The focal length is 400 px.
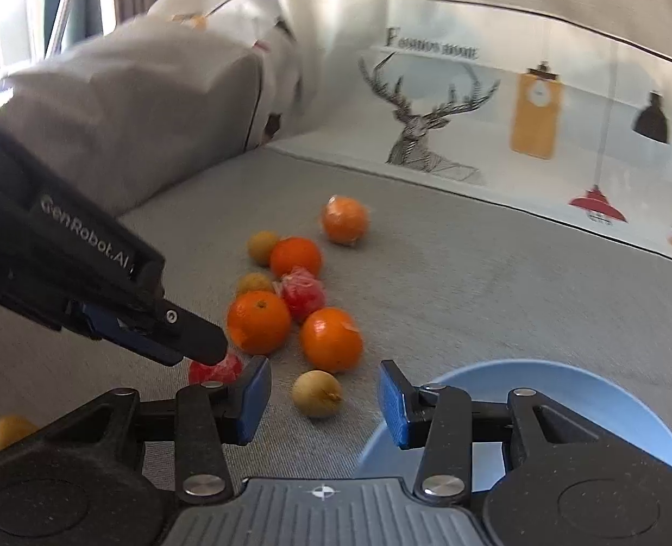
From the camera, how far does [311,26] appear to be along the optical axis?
1.664ft

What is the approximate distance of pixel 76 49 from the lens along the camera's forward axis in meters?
0.302

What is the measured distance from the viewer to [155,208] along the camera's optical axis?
34.4cm

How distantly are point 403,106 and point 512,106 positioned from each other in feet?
0.485

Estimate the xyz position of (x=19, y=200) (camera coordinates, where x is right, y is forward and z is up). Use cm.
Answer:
(-8.6, 8.5, 2.0)

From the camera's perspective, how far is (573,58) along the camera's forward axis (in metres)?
0.403

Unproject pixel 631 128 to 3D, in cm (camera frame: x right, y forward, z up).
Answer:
(38.3, 39.9, 18.5)

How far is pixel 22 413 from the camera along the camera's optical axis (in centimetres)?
17.8

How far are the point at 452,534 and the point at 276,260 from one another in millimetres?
252

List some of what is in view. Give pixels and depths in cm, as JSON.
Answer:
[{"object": "small tan fruit", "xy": [317, 393], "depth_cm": 20.0}, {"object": "lone yellow fruit", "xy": [13, 431], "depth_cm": 14.8}, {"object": "grey armrest cushion", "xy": [127, 109], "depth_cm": 29.4}, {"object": "blue plate", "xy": [600, 397], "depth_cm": 19.2}]

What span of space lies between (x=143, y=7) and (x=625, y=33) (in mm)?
938

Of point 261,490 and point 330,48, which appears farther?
point 330,48

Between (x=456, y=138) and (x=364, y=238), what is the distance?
0.241m

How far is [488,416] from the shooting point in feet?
0.287

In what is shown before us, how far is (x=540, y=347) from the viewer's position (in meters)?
0.253

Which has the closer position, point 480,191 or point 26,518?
point 26,518

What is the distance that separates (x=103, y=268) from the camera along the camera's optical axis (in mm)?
107

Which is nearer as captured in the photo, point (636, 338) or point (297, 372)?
point (297, 372)
